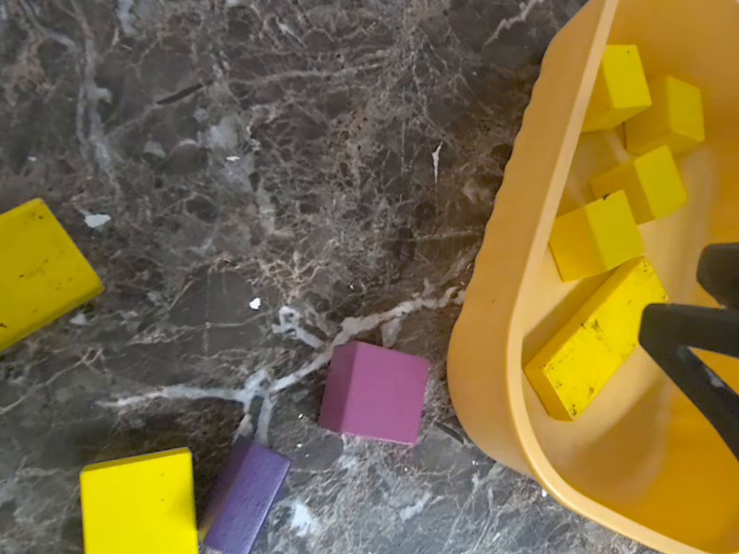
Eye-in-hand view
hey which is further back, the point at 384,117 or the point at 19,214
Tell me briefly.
The point at 384,117 is the farther one.
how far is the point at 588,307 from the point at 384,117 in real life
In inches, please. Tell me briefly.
approx 5.0 inches
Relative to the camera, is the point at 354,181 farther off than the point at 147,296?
yes
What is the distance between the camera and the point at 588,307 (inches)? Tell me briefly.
9.8 inches or so.
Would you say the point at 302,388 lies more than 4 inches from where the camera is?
yes
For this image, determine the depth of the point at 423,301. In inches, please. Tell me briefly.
Estimated at 9.1 inches.
